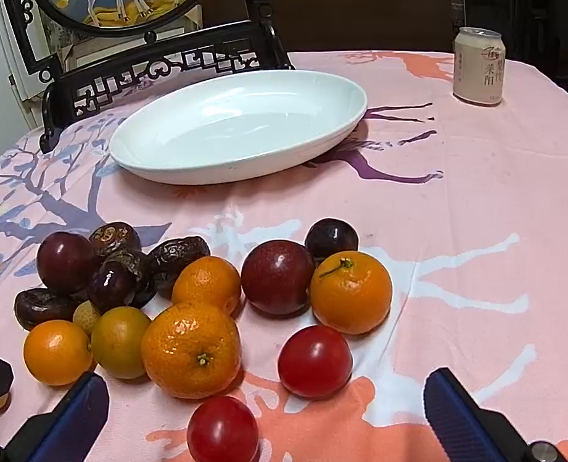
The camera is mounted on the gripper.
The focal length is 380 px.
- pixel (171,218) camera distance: 0.283 metres
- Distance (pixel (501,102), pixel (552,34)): 2.443 metres
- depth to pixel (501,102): 0.403 metres
